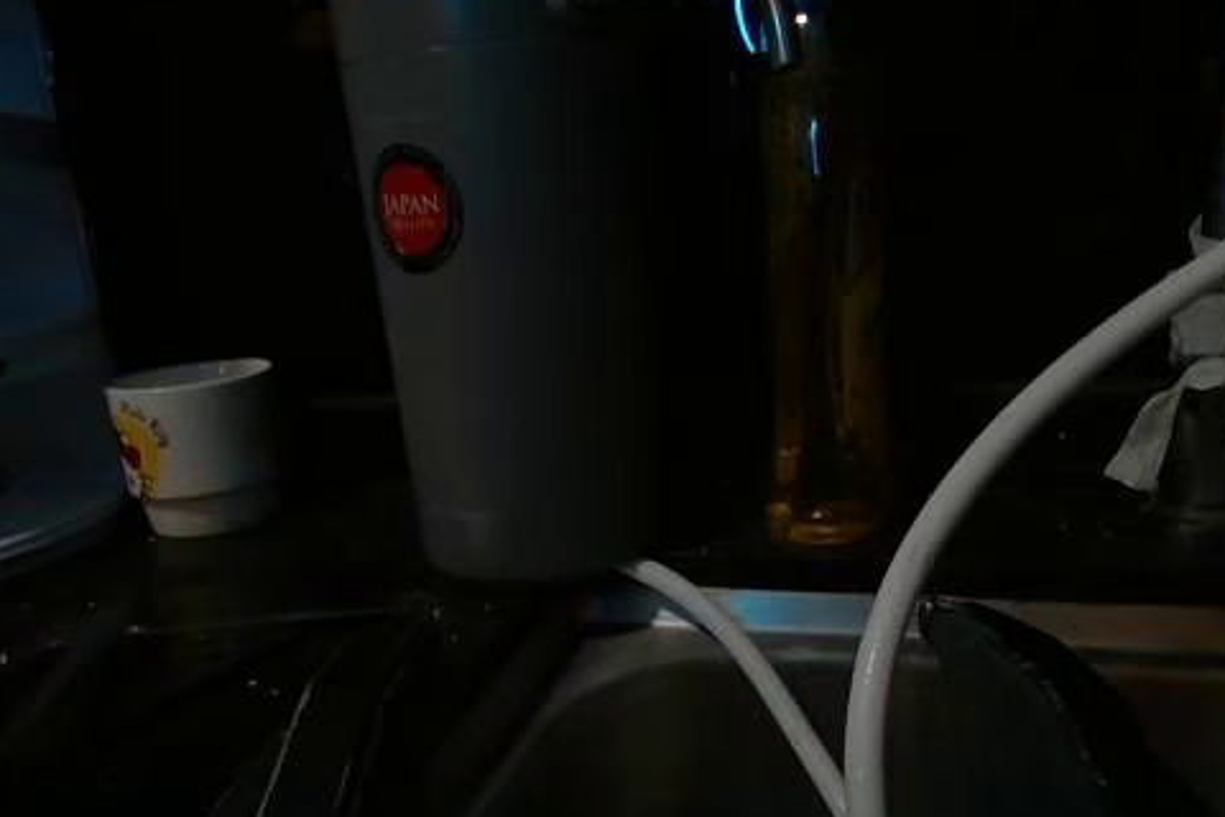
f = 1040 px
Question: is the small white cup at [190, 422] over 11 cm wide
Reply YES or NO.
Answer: NO

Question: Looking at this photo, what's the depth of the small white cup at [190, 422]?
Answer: 52.0 cm or so.

